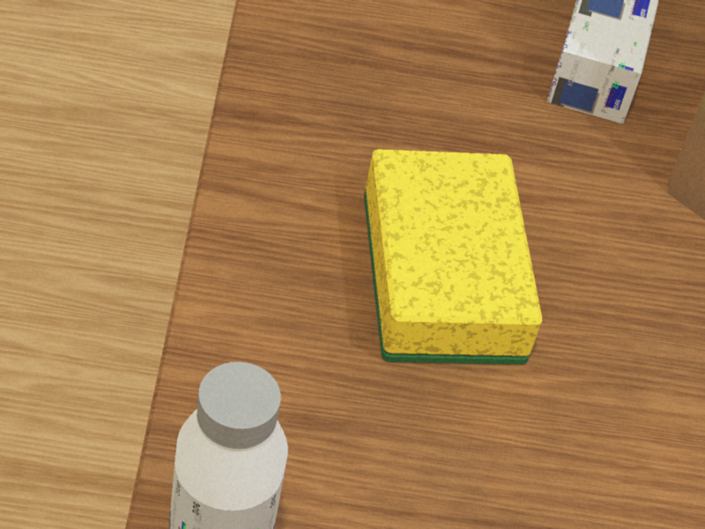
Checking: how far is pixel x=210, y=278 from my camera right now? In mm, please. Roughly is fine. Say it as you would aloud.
Seven hundred seventy-two millimetres.
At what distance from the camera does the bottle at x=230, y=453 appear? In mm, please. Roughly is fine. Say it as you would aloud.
Five hundred ninety-six millimetres.
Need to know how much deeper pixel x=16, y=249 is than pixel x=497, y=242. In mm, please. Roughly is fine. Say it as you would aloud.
Eight hundred seventy-two millimetres.
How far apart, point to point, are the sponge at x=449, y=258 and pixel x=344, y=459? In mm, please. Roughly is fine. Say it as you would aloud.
One hundred nine millimetres.
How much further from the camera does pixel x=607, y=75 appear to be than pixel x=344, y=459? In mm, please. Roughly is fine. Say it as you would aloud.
One hundred forty-four millimetres.
